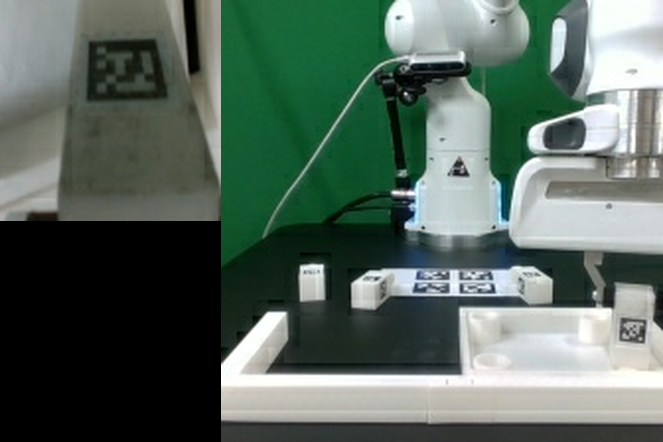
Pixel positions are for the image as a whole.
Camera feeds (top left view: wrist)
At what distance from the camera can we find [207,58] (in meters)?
0.126

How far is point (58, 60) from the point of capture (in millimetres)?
152

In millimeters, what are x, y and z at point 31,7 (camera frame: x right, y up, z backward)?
(-35, 26, -145)

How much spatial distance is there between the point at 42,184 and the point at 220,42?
0.265ft

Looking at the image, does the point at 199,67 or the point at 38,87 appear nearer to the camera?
the point at 199,67

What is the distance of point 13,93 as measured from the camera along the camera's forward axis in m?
0.157

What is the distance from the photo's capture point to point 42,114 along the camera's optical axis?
0.160m

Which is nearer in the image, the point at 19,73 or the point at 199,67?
the point at 199,67

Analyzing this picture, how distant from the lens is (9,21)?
0.146m

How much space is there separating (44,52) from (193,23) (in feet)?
0.221

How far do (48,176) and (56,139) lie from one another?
11 mm

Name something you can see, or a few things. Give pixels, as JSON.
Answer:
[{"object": "leg", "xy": [131, 145]}]

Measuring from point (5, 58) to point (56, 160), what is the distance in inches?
1.47

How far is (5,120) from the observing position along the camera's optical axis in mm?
160

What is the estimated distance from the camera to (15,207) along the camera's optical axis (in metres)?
0.145

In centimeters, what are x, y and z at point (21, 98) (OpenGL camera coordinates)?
(-4.3, 0.3, -15.7)

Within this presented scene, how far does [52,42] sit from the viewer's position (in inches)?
5.89
